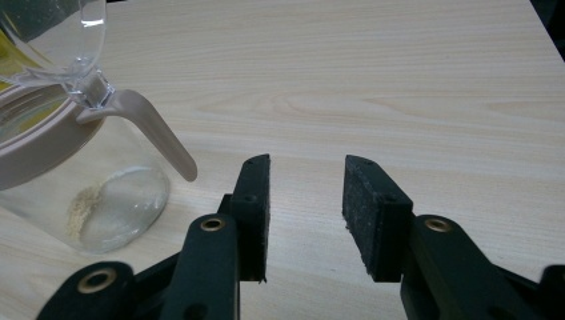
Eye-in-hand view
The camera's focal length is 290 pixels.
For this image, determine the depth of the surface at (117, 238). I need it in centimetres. roughly 18.6 centimetres
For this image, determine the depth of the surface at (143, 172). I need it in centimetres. roughly 19.2 centimetres
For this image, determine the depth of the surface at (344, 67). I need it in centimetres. roughly 28.1 centimetres
